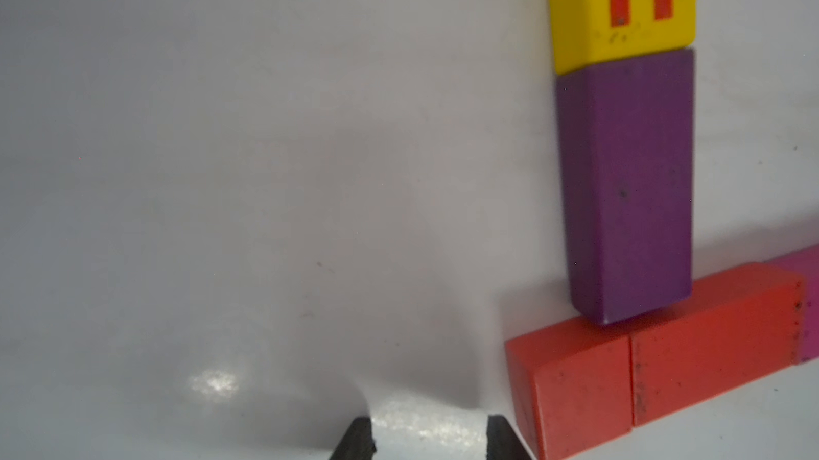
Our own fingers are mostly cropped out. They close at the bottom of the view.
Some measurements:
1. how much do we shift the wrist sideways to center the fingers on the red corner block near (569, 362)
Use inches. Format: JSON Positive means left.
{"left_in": -1.4}
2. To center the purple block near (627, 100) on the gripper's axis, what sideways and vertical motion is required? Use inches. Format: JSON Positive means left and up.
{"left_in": -1.7, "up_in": 3.1}
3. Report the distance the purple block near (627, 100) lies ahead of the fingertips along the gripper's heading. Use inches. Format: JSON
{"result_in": 0.8}
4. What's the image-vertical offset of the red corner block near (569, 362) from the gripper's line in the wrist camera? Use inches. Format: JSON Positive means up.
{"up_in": 0.9}
